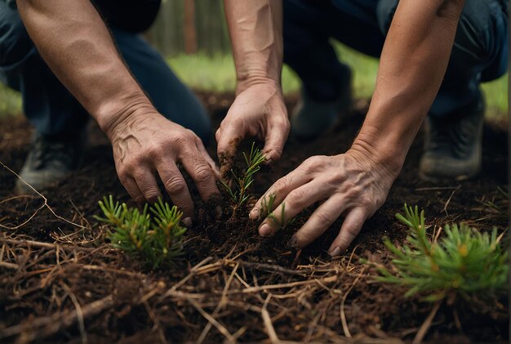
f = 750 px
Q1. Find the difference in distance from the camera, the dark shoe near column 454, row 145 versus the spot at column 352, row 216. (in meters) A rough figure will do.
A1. 0.38 m.

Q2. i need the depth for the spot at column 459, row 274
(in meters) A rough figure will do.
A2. 0.79 m.

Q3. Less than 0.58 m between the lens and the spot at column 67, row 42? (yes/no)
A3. No.

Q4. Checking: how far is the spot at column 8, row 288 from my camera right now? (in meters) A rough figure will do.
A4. 0.85 m.

